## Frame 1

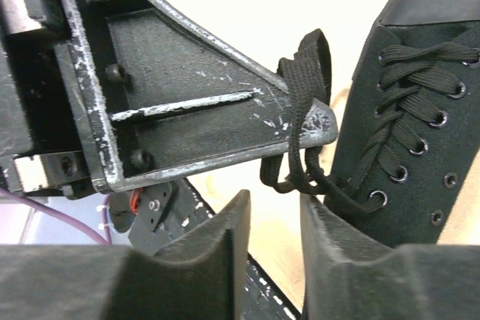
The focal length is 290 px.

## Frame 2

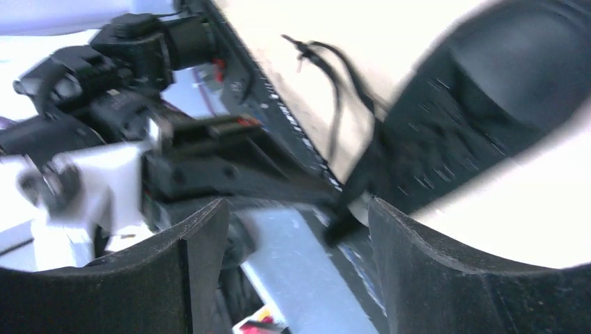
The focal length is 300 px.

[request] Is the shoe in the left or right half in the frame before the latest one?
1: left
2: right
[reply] 2
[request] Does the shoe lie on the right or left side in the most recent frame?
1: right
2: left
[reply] 1
